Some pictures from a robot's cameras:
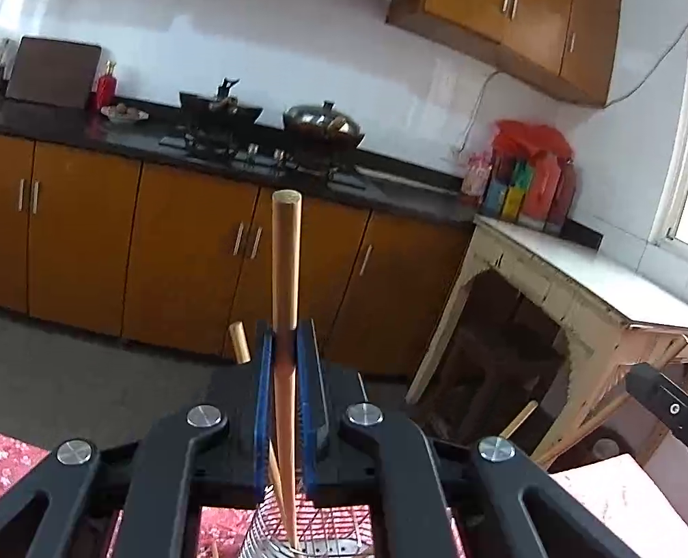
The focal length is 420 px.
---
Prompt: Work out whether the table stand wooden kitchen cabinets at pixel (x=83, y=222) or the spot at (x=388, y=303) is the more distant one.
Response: The spot at (x=388, y=303)

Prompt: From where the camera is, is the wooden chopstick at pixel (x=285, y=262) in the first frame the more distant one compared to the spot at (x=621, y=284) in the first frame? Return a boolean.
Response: False

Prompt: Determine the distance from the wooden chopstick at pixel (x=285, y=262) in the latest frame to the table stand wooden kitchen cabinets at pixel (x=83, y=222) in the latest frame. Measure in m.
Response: Around 1.32 m

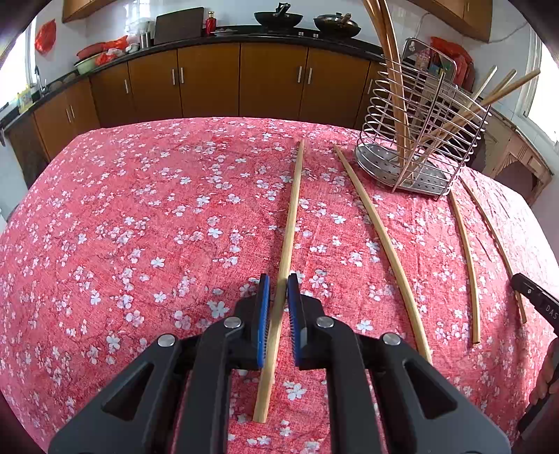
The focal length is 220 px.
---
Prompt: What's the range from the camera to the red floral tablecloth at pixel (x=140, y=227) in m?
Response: Around 0.14 m

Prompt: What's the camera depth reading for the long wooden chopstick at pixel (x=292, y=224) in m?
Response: Around 0.16 m

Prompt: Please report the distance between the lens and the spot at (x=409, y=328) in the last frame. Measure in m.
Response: Around 0.11 m

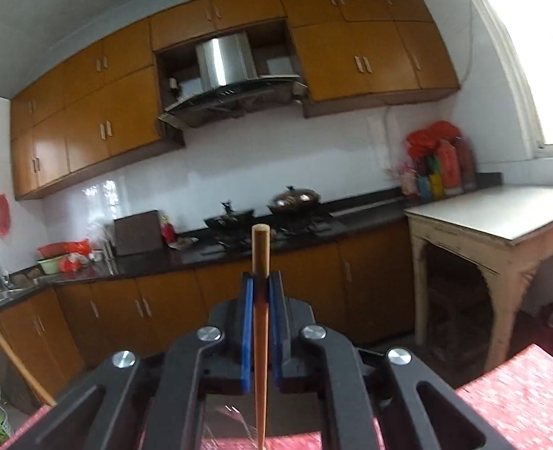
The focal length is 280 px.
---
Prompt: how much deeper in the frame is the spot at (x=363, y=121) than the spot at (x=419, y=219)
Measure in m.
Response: Around 0.65 m

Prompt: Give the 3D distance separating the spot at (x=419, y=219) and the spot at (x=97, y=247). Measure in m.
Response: Around 2.20 m

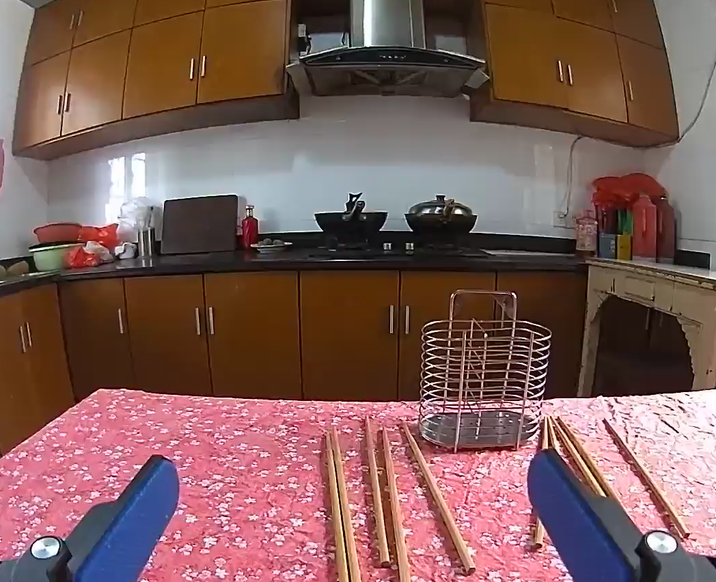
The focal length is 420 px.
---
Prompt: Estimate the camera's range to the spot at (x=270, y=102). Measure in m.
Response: Around 1.73 m

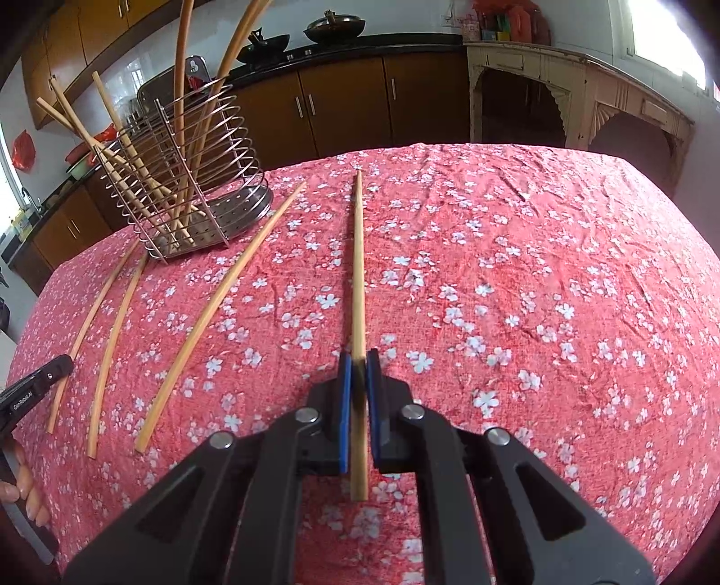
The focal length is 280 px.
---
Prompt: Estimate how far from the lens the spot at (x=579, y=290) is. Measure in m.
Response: Around 0.13 m

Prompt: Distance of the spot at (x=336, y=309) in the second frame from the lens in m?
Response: Around 0.12 m

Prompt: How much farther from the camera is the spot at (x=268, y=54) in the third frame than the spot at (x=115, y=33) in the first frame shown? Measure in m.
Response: 0.39 m

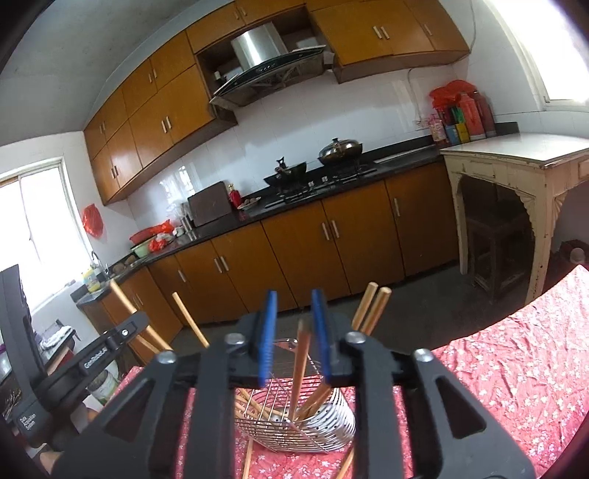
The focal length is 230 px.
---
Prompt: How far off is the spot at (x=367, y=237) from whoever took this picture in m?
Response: Around 1.26 m

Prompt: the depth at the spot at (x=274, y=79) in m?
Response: Around 1.25 m

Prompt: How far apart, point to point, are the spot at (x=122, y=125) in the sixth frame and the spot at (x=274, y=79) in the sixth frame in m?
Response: Around 1.41 m

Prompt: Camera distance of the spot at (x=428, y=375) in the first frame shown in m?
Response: Around 1.62 m

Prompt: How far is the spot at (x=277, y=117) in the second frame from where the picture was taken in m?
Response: Around 1.22 m

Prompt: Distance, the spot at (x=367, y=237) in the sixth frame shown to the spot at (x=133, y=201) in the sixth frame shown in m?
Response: Around 2.42 m

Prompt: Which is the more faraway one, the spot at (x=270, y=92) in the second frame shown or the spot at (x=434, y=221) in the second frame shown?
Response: The spot at (x=270, y=92) in the second frame shown

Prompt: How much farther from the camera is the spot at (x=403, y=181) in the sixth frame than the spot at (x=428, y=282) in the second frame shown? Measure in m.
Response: 0.97 m

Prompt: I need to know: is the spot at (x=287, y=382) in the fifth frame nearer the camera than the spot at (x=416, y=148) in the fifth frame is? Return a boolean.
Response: True

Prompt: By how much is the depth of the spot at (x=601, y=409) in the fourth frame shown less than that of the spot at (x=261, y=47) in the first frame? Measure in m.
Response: 1.02 m

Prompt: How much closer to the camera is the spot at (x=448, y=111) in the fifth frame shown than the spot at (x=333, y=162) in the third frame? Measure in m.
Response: 0.76 m

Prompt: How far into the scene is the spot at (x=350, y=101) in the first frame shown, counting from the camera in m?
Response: Around 1.73 m

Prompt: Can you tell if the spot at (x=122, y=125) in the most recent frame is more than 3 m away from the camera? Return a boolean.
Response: False

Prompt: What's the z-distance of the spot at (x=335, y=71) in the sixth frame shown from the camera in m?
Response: Around 1.31 m

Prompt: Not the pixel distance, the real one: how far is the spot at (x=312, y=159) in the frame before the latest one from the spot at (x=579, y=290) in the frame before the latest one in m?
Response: Around 1.33 m

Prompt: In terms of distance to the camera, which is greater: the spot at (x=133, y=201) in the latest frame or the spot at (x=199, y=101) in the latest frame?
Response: The spot at (x=133, y=201) in the latest frame

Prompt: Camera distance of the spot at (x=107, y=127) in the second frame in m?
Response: Around 1.11 m

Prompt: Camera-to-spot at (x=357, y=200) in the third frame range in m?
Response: Around 1.85 m

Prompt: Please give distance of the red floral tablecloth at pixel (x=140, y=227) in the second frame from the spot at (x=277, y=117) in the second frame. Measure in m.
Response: Around 1.28 m

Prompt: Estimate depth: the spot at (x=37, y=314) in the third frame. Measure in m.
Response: Around 1.19 m

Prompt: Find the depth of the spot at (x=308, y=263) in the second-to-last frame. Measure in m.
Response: Around 0.18 m

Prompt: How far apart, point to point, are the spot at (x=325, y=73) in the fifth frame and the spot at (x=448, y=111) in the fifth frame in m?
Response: Around 0.61 m

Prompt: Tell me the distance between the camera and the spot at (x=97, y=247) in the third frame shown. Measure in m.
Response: Around 1.86 m

